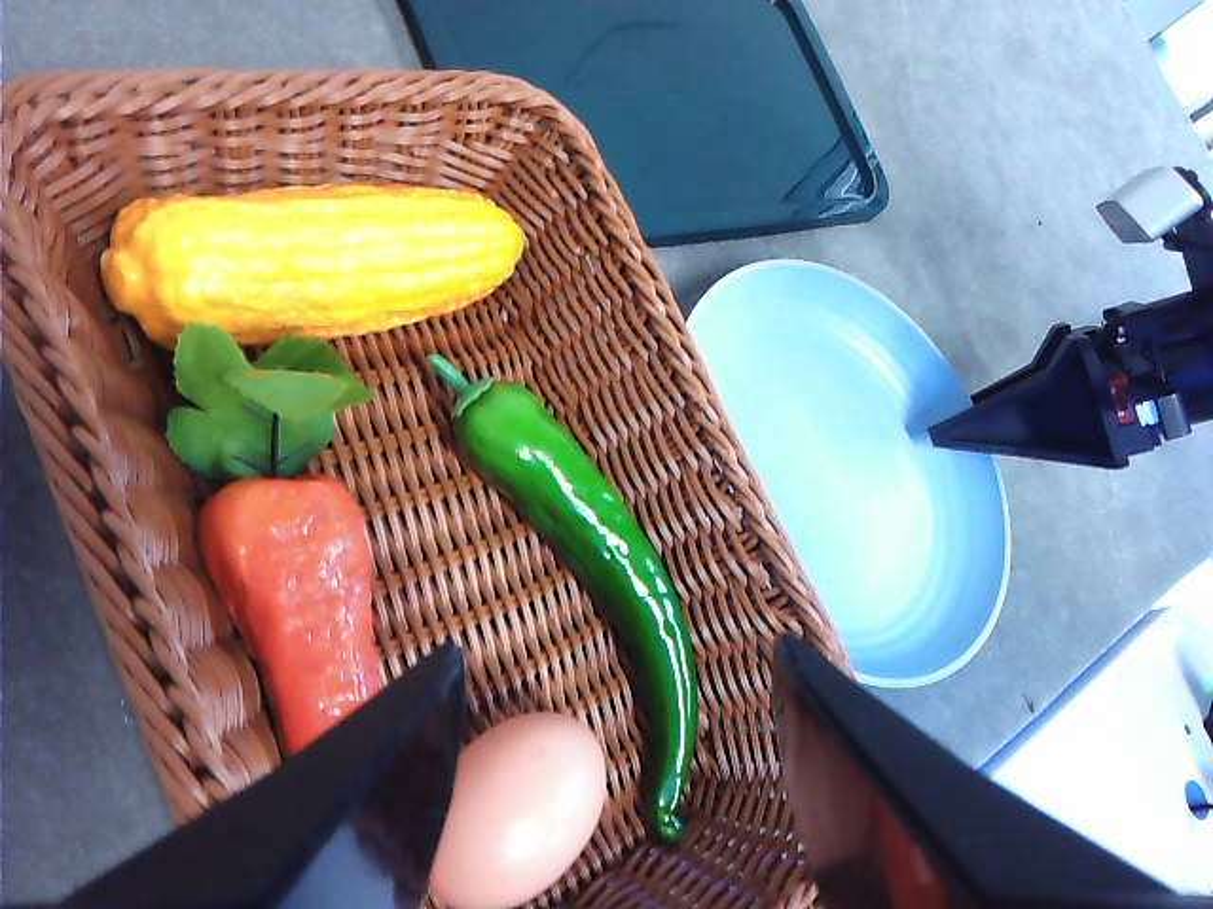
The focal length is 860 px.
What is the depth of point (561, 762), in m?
0.25
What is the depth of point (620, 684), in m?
0.31
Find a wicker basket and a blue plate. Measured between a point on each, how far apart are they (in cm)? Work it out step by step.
Wicker basket: at (567, 247), depth ≈ 32.6 cm
Blue plate: at (865, 495), depth ≈ 42.4 cm
Difference in the image plane ≈ 17.1 cm
Depth difference = 42.4 − 32.6 = 9.8 cm
Straight-line distance = √(difference in the image plane² + depth difference²) = √(17.1² + 9.8²) = 19.7 cm
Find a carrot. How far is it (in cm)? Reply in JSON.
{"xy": [300, 599], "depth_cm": 23.3}
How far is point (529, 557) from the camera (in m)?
0.31
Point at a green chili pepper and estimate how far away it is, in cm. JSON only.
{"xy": [584, 527], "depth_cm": 29.2}
